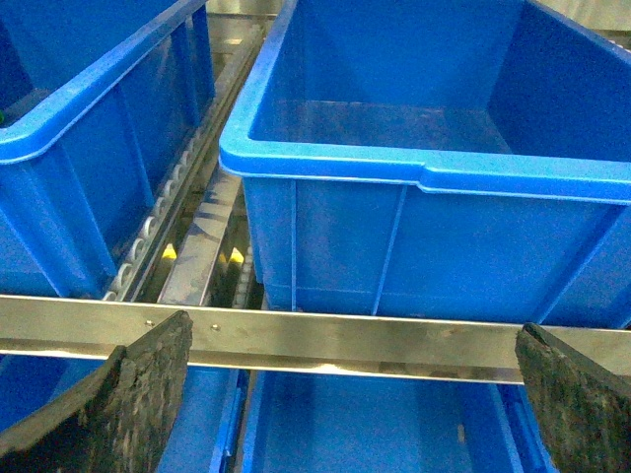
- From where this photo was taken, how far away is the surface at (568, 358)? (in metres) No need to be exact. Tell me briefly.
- The distance from the camera to the surface at (568, 358) is 0.08 m.
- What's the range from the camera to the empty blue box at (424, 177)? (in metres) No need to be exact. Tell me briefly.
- Along the camera's viewing axis, the empty blue box at (424, 177) is 0.21 m out.
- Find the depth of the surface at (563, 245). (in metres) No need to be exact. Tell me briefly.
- The estimated depth of the surface at (563, 245) from the camera is 0.25 m.
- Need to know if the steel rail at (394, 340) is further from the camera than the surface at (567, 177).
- Yes
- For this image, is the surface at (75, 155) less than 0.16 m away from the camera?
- No
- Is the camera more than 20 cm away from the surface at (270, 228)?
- Yes
